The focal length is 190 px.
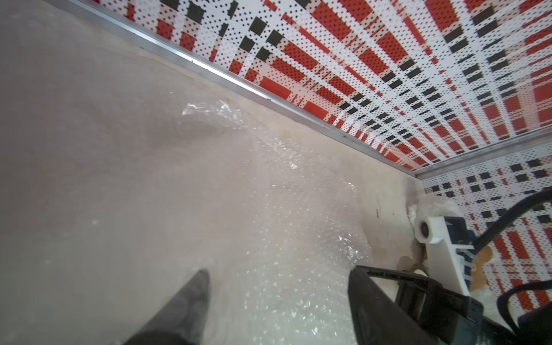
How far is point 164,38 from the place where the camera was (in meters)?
0.276

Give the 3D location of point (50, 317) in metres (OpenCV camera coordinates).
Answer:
(-0.158, 0.094, 0.133)

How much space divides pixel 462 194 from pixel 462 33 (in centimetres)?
56.3

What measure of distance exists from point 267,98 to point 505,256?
79.2cm

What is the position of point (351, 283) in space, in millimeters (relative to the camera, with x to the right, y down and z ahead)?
(34, 49, 91)

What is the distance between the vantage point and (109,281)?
156 mm

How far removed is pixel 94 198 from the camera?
0.167 meters

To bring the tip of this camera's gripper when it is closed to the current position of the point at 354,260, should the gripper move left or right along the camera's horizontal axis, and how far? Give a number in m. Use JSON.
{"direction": "right", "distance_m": 0.133}

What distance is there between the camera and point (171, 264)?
18.3cm

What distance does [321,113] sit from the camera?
46.0cm

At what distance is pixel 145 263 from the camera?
17.2 centimetres

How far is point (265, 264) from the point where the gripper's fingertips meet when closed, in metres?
0.156

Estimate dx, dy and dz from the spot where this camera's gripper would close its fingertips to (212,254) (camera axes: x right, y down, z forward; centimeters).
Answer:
(-7.2, 3.3, 11.2)

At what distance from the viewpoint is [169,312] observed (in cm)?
6.9

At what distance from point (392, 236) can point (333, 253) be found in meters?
0.227

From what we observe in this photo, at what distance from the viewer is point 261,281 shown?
23.0cm

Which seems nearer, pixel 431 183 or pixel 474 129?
pixel 474 129

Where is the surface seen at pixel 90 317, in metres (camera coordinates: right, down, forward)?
(-0.140, 0.102, 0.143)

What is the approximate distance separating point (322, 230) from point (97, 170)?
291 mm

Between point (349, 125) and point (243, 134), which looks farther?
point (349, 125)

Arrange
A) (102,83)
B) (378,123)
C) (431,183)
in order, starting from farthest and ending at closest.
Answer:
1. (431,183)
2. (378,123)
3. (102,83)

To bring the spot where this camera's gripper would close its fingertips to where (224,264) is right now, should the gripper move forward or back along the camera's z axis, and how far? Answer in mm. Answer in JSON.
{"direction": "forward", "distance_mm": 116}

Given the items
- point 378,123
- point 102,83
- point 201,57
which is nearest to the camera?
point 102,83

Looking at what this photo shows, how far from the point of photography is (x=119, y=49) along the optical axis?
223 mm

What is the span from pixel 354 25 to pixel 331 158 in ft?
0.705

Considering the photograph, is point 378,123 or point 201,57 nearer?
point 201,57

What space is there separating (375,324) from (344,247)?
29.0 centimetres
